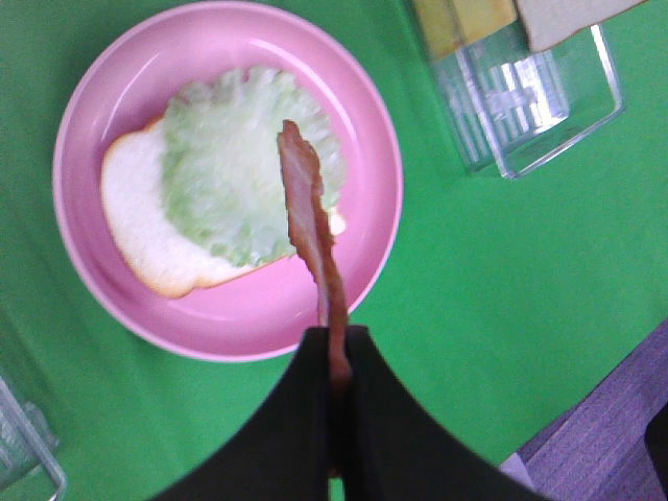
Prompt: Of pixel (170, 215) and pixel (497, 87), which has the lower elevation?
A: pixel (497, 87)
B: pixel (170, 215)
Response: A: pixel (497, 87)

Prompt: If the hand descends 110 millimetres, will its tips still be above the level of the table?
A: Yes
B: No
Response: A: Yes

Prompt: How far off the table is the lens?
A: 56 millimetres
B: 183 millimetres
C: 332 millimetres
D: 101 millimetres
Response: C: 332 millimetres

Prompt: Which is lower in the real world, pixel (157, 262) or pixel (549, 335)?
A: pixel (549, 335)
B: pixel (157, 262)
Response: A: pixel (549, 335)

